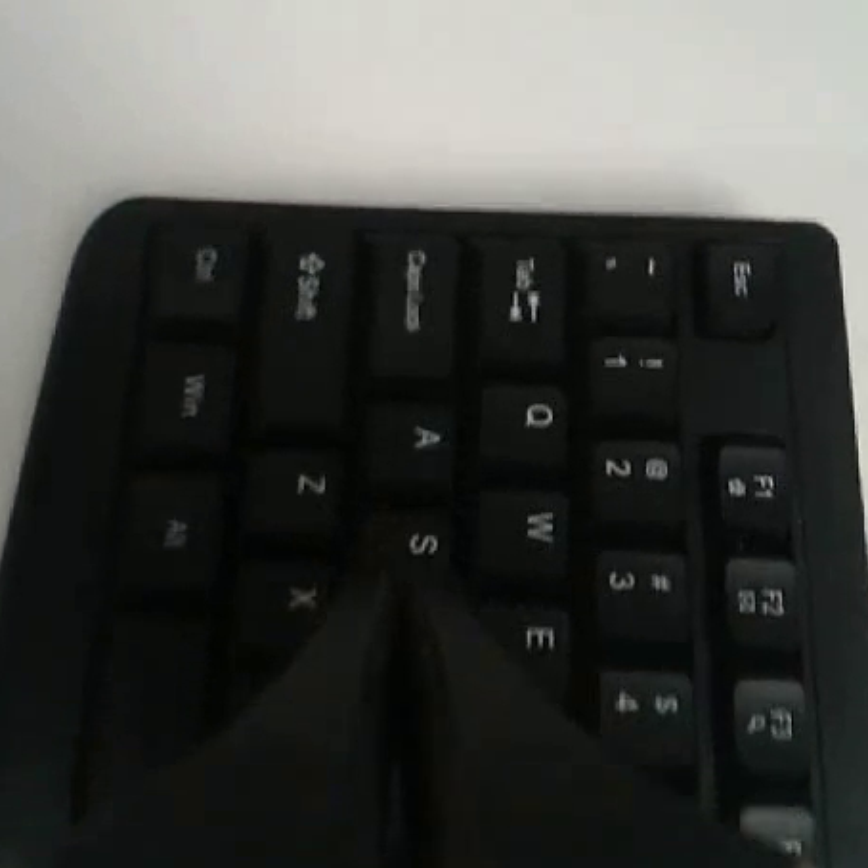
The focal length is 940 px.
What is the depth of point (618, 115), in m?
0.200
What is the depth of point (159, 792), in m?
0.066
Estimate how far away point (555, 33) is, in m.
0.205
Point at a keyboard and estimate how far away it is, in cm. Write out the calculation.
Location: (585, 415)
Edge pixels: (4, 558), (864, 556)
Size in pixels = √((864 − 4)² + (558 − 556)²) = 860 px
True size ≈ 14.2 cm
Depth = focal length × true size ÷ size in pixels = 940 × 14.2 ÷ 860 = 15.5 cm
